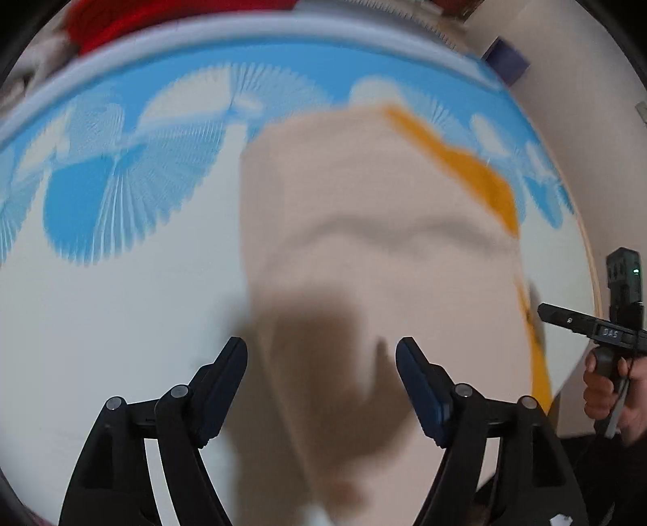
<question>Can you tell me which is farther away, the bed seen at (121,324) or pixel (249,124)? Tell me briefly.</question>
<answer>It would be pixel (249,124).</answer>
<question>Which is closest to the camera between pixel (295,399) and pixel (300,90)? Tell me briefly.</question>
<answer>That would be pixel (295,399).</answer>
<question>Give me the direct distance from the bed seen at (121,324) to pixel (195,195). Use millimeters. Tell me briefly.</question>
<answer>Approximately 137 millimetres.</answer>
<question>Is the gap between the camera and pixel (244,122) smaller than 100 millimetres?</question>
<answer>no</answer>
